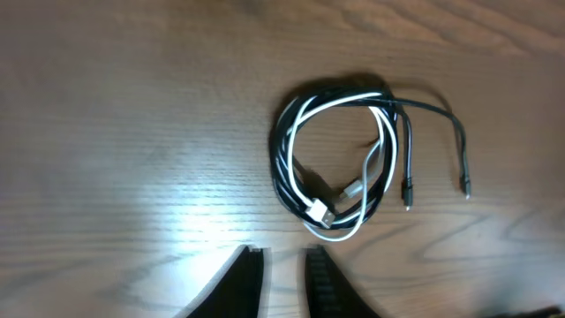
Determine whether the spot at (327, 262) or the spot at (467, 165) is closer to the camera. spot at (327, 262)
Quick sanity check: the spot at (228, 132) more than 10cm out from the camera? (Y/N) Y.
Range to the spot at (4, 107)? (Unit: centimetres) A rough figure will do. 17
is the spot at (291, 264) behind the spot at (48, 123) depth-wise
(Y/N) Y.
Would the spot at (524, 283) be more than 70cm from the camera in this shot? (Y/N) N.
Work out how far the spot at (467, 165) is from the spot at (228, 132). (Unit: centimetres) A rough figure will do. 25
